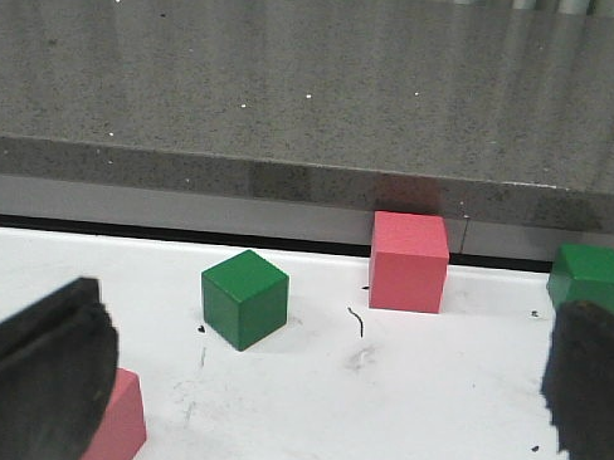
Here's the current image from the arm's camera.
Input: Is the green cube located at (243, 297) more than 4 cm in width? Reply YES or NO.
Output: YES
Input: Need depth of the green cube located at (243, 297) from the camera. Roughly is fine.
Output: about 45 cm
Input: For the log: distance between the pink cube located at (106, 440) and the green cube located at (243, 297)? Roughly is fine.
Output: about 13 cm
